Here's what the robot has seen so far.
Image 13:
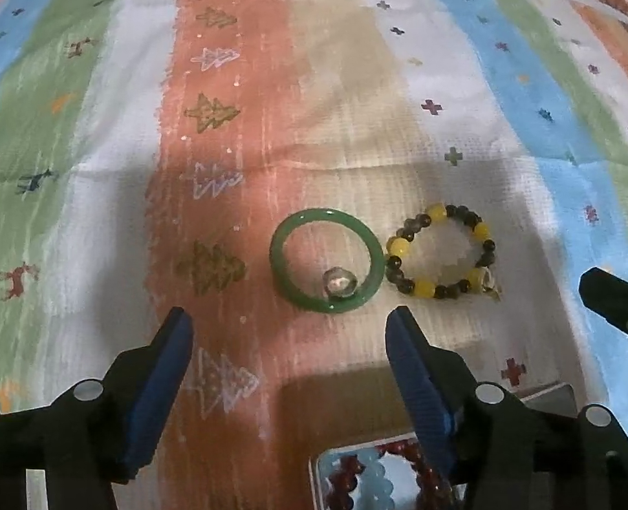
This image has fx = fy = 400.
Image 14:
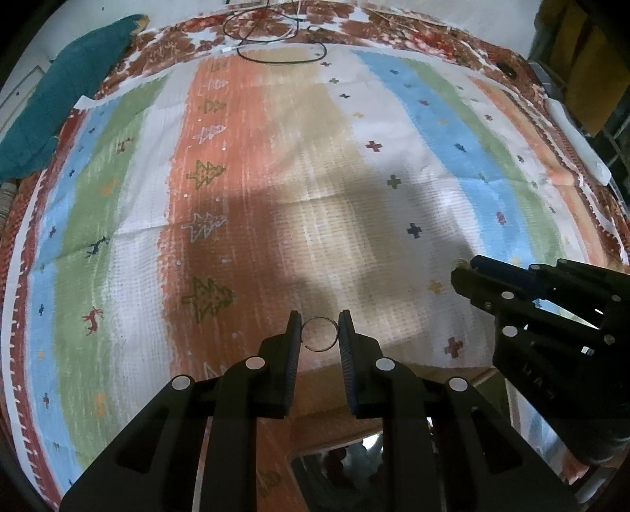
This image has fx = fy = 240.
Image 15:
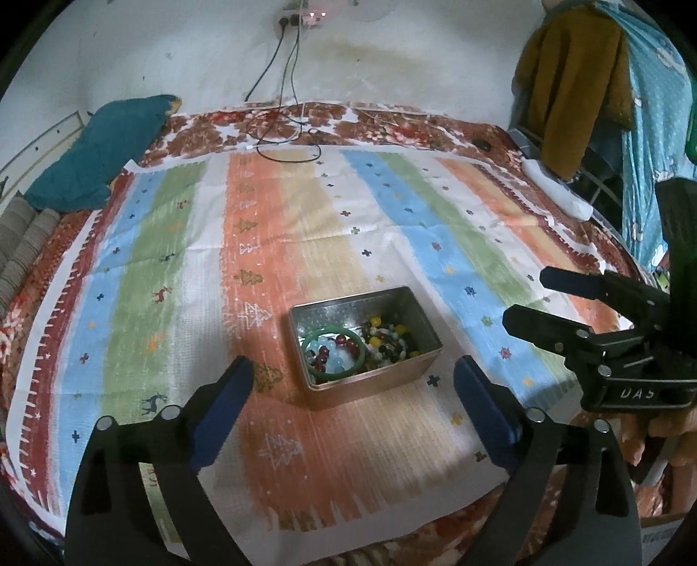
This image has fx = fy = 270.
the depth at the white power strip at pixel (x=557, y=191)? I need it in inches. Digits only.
32.2
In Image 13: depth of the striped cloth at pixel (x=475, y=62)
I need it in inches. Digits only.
14.4
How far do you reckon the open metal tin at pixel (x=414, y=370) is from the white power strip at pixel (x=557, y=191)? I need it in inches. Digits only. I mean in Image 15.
42.3
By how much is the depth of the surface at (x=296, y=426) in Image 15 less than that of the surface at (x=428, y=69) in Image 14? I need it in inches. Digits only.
6.0
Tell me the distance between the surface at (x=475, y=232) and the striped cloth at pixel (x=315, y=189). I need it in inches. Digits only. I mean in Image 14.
7.0
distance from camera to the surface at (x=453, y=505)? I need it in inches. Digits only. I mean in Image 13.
7.8
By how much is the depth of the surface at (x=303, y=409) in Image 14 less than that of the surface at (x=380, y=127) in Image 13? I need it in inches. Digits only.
6.1
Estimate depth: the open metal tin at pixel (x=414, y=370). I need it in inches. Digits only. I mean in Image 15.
10.4
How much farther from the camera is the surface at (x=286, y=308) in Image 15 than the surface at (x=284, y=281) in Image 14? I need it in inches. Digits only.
5.9
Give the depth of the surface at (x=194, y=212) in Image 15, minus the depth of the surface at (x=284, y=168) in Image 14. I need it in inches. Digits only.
8.3
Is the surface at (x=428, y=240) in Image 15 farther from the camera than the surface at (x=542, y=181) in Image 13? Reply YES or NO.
YES
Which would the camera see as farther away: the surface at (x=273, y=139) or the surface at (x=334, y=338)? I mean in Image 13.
surface at (x=273, y=139)
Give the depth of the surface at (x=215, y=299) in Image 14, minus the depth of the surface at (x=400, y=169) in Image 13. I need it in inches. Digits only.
-4.7
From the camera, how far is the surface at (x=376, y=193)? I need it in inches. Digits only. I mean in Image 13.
11.1
